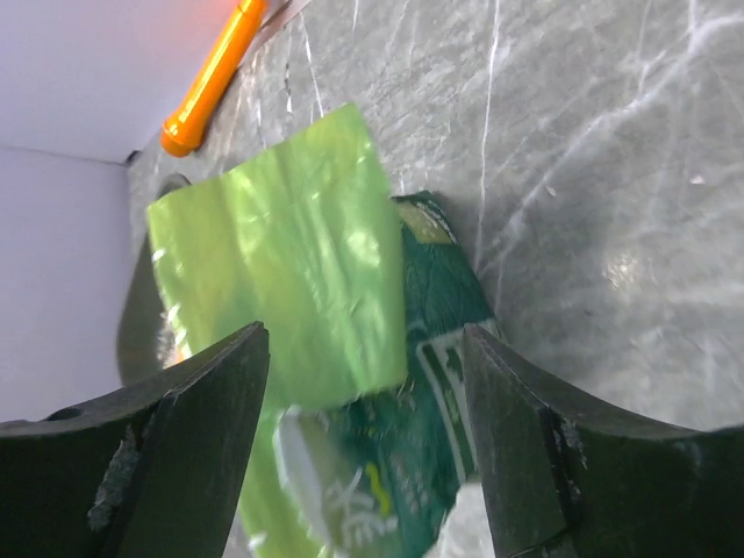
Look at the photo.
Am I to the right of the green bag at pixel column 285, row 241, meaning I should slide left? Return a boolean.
true
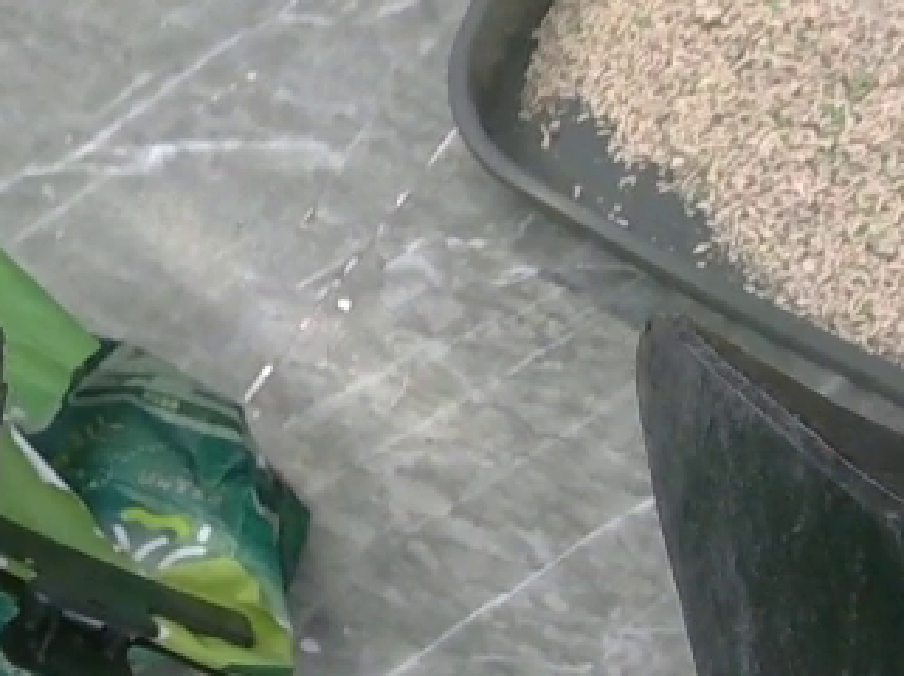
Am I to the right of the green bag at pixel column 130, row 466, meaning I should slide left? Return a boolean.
true
